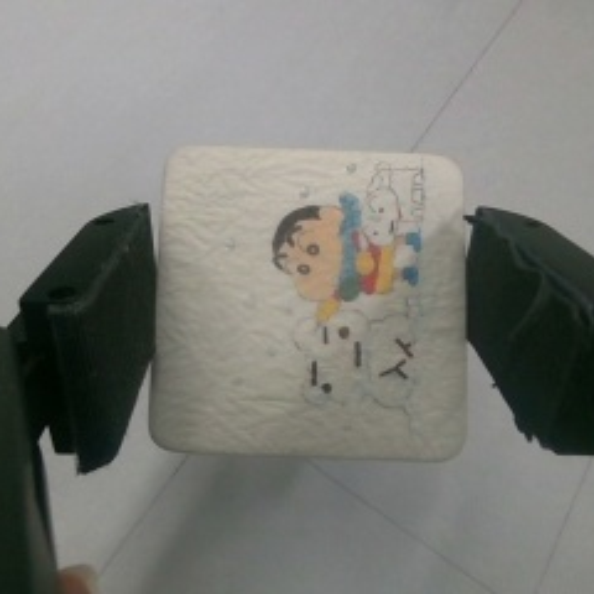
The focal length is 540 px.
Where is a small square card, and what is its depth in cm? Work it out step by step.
Position in the image: (308, 360)
Endpoints: (160, 297), (464, 308)
Span in pixels = sqrt((464 - 160)**2 + (308 - 297)**2) = 304 px
Real span ~ 5.4 cm
Distance = focal length * real span / span in pixels = 540 * 5.4 / 304 = 9.6 cm
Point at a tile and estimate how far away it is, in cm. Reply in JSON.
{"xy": [251, 528], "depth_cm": 13.7}
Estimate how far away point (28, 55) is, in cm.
19.7
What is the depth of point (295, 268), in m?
0.094
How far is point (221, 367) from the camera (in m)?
0.092
